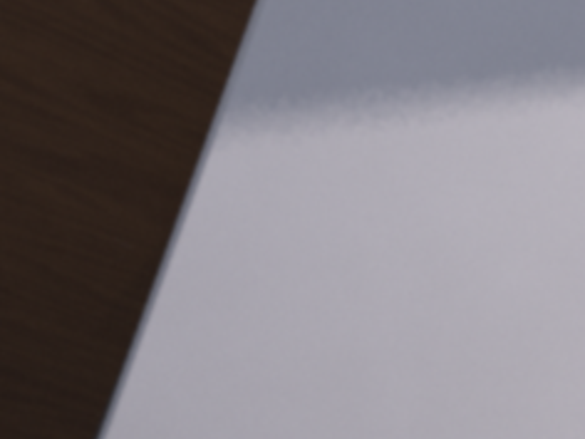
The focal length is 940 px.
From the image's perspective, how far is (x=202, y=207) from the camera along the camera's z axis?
0.262m

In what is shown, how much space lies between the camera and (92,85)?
100.0cm

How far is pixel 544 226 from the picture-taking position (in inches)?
10.17

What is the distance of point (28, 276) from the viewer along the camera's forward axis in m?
1.099

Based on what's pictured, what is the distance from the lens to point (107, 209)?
1.058 meters

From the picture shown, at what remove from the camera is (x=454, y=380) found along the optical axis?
28.1 cm

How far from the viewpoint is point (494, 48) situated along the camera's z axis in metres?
0.239
